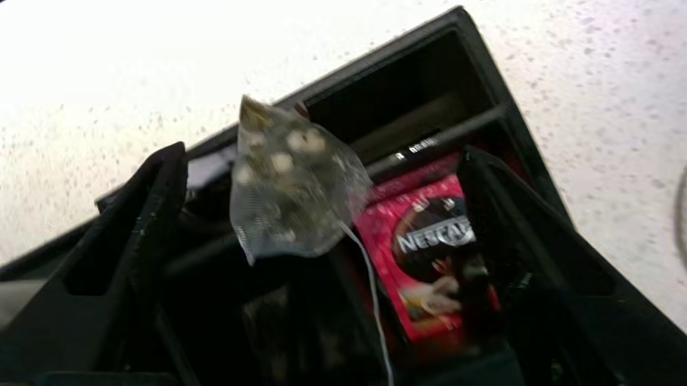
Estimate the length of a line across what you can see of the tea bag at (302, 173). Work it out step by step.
True size ≈ 4.6 cm
Edge pixels: (292, 254), (309, 120)
Apparent size = √((309 − 292)² + (254 − 120)²) = 135 px
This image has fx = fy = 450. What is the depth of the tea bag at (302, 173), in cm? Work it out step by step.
Distance from the camera = focal length × true size ÷ apparent size = 450 × 4.6 ÷ 135 = 15.3 cm
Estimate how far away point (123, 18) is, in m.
0.303
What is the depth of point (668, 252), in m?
0.218
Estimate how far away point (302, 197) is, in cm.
15.0
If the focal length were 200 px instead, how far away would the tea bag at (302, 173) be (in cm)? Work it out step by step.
Distance from the camera = focal length × true size ÷ apparent size = 200 × 4.6 ÷ 135 = 6.8 cm
